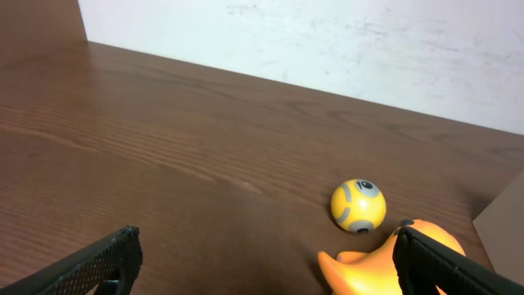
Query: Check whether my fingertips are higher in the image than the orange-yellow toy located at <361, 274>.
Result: Yes.
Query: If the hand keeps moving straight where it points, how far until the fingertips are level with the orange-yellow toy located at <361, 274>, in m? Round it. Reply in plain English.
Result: The axial distance from the jaws to the orange-yellow toy located at <361, 274> is 0.07 m.
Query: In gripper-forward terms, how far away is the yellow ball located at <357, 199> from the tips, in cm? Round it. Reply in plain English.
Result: Measured along the approach axis, the fingertips are short of the yellow ball located at <357, 199> by 15 cm.
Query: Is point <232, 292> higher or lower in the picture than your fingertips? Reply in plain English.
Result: Point <232, 292> is lower in the picture.
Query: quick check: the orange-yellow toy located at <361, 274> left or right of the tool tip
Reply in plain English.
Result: With respect to the fingers, the orange-yellow toy located at <361, 274> is located on the right.
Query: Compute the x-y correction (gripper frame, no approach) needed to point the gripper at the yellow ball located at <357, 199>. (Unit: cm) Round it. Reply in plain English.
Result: To line the gripper up with the yellow ball located at <357, 199> in its own frame, it should move 10 cm right and 10 cm down.
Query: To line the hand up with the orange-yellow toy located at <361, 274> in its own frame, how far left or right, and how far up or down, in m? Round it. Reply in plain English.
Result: To line the gripper up with the orange-yellow toy located at <361, 274> in its own frame, it should move 0.08 m right and 0.10 m down.
